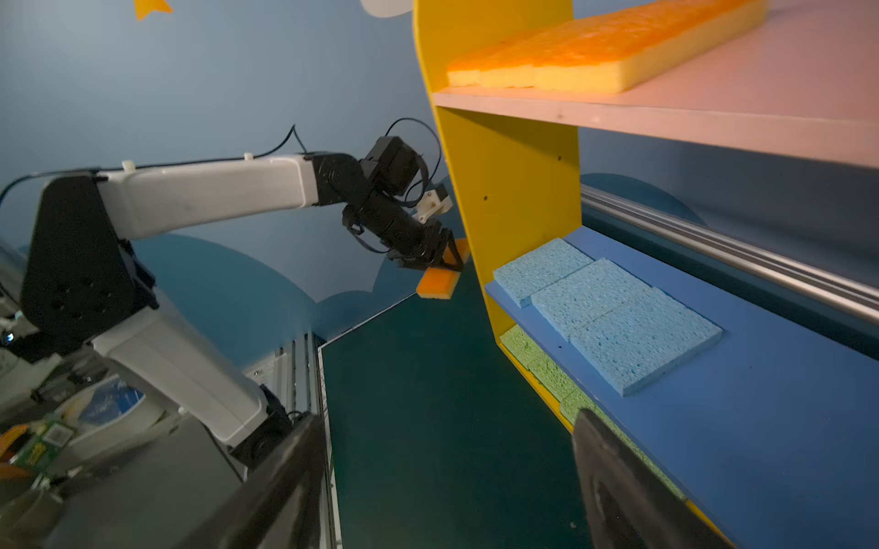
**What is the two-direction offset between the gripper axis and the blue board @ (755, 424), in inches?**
right 10.3 in / down 5.8 in

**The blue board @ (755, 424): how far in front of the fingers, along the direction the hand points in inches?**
~4.1 in

